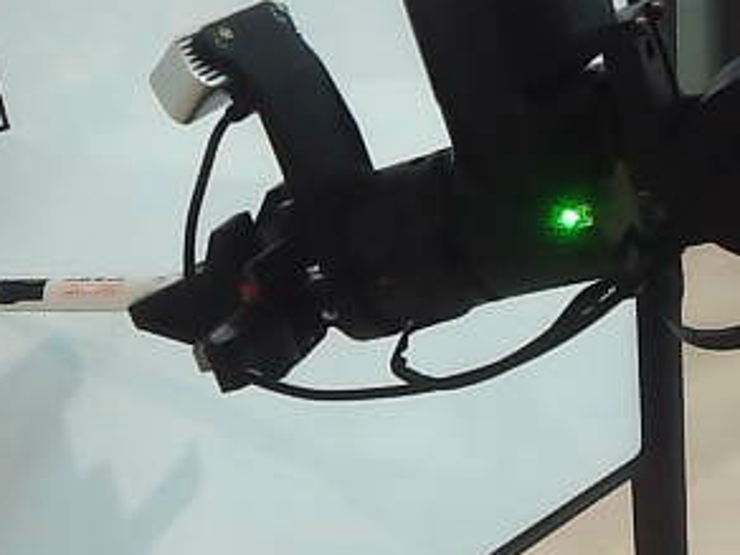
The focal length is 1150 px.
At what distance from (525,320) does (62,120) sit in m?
0.390

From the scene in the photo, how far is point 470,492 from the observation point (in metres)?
0.808

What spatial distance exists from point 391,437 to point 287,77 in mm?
376

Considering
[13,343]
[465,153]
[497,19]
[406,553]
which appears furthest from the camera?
[406,553]

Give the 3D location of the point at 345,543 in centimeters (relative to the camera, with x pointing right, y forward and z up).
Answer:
(-1.5, 73.0, -17.0)

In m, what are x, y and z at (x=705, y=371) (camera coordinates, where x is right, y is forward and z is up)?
(0.728, 2.574, -0.206)

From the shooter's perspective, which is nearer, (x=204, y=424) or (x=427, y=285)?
(x=427, y=285)

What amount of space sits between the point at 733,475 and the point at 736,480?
0.069 ft

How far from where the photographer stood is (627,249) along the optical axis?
1.191 feet

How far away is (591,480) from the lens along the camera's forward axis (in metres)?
0.911

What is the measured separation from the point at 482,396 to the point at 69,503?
0.322 meters

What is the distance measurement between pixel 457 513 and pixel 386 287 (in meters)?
0.437

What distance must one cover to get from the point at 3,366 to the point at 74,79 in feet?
0.466

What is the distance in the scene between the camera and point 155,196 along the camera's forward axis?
587 millimetres

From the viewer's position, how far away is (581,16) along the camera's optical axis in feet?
1.149

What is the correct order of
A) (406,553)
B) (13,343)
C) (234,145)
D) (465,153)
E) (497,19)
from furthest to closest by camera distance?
(406,553), (234,145), (13,343), (465,153), (497,19)

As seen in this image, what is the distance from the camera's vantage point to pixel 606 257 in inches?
14.35

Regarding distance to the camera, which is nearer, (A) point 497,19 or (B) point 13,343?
(A) point 497,19

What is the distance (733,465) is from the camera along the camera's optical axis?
2.205 metres

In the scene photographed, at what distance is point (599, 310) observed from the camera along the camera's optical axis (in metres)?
0.377

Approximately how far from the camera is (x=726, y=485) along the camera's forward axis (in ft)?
7.027

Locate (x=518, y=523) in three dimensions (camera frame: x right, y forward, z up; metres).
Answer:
(0.109, 0.853, -0.182)
